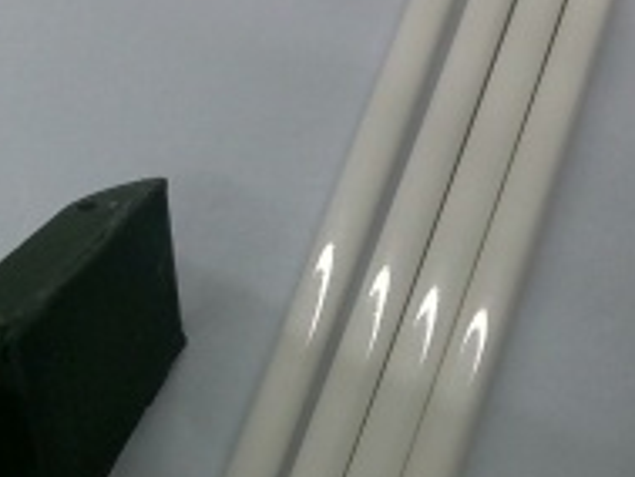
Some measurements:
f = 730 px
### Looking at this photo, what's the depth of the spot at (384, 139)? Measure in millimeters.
Roughly 108 mm from the viewpoint.

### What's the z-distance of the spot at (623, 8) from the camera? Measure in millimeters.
The camera is 117 mm from the spot at (623, 8).

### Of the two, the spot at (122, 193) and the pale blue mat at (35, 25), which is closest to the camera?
The spot at (122, 193) is closer to the camera.

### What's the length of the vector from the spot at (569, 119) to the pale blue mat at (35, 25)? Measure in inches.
Approximately 3.6 in.

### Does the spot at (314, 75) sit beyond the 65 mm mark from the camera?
Yes.

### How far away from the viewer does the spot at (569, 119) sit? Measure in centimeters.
Maybe 10.5 cm.

